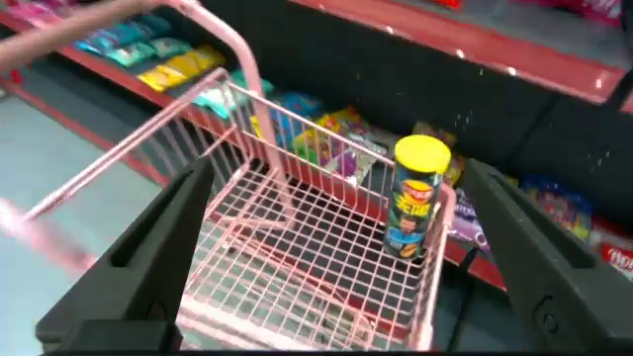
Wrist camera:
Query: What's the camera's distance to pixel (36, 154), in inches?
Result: 61 inches.
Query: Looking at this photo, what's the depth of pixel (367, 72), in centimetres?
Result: 87 centimetres.
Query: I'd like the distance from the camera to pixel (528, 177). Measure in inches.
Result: 32 inches.
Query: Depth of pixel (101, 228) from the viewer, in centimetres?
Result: 129 centimetres.
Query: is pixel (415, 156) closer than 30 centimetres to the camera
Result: No.
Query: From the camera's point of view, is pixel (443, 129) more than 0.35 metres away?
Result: Yes.
